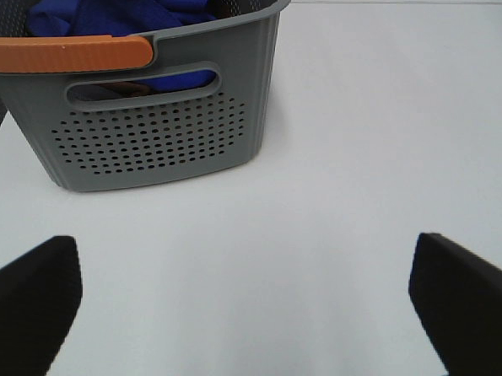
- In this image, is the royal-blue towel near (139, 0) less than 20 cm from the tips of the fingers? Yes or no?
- no
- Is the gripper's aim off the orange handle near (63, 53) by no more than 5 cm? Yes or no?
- no
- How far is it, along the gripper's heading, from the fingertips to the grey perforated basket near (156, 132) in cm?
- About 26 cm, forward only.
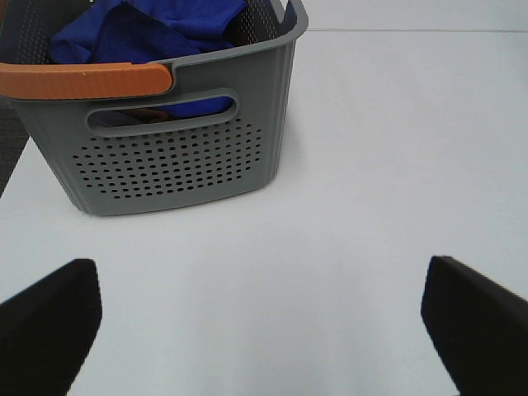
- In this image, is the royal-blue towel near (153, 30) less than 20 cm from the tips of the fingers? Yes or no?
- no
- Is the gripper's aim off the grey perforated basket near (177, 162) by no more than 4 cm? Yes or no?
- no
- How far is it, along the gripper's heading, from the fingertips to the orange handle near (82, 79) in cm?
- About 20 cm, forward only.
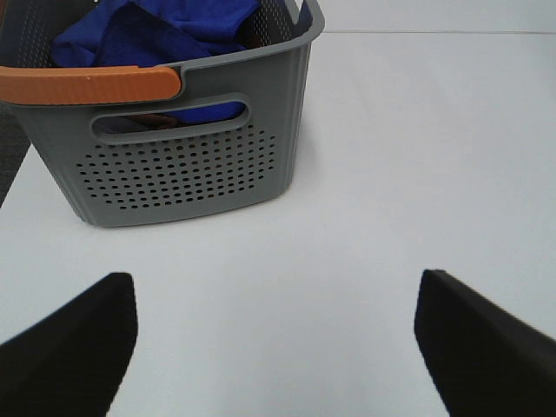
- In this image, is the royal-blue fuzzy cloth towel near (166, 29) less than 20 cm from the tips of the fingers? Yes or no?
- no
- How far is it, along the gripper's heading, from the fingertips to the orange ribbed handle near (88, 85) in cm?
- About 20 cm, forward only.
